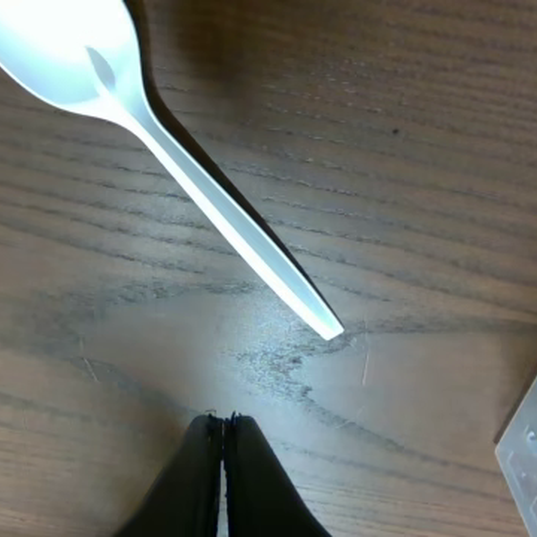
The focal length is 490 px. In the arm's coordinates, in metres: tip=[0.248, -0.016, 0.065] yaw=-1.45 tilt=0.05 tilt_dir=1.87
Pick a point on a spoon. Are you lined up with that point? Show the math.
Spoon: at (58, 42)
Going straight down, the gripper lands at: (226, 264)
Gap right in the picture: about -0.045 m
Gap up in the picture: about 0.069 m
Picture right, in the arm's axes = (cos(yaw), sin(yaw)) = (cos(-1.45), sin(-1.45)) = (0.121, -0.993)
Picture up, in the arm's axes = (-sin(yaw), cos(yaw)) = (0.993, 0.121)
Move = gap right * picture right + gap up * picture up = -0.045 * (0.121, -0.993) + 0.069 * (0.993, 0.121) = (0.063, 0.053) m
Goal = tip + move = (0.248, -0.016) + (0.063, 0.053) = (0.311, 0.037) m
Length of the move = sqrt(0.063^2 + 0.053^2) = 0.082 m
Lined up (within 0.02 m)? 0.082 >= 0.02, so no
